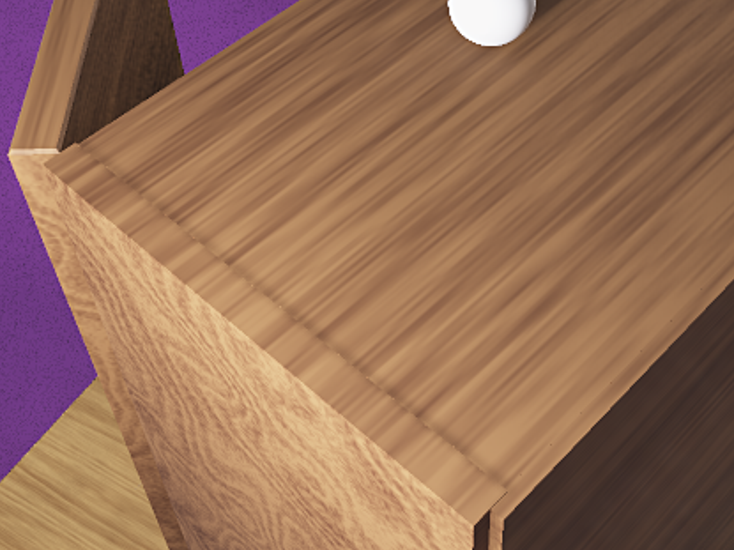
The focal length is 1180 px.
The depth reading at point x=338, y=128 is twelve inches.
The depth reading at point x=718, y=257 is eleven inches.
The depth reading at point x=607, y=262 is eleven inches.
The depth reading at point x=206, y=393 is thirteen inches.
